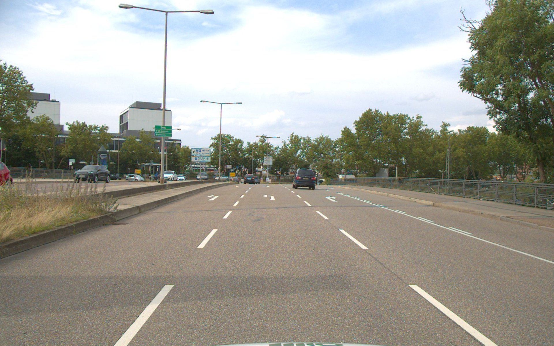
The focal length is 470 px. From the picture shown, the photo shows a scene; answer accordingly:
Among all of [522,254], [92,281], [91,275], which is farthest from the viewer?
[522,254]

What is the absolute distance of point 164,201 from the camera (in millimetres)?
20731

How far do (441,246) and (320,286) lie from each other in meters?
4.77

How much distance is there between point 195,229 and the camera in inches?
484

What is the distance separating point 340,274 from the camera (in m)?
7.07

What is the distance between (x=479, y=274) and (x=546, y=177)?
16.3 meters

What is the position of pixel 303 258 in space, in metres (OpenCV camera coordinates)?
(0.38, 1.50, 8.26)

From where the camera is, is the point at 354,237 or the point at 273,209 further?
the point at 273,209

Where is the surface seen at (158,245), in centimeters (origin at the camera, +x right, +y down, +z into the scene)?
(-256, 149, 970)

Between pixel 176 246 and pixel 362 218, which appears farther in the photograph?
pixel 362 218

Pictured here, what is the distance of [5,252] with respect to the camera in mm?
8048

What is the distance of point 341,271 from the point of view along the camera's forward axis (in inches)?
286

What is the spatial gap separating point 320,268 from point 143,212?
11124mm

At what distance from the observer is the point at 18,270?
721 cm

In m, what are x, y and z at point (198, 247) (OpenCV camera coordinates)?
(-1.68, 1.49, 9.40)

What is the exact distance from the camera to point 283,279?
6.82m

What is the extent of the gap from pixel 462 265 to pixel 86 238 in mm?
7920

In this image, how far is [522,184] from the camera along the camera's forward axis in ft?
71.8

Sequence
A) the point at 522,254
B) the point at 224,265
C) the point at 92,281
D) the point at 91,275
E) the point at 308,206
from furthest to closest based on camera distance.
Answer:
the point at 308,206 > the point at 522,254 > the point at 224,265 > the point at 91,275 > the point at 92,281

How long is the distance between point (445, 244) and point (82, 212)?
897 centimetres

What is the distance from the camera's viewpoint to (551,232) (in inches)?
542

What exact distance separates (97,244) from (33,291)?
384 centimetres

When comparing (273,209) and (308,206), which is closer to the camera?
(273,209)
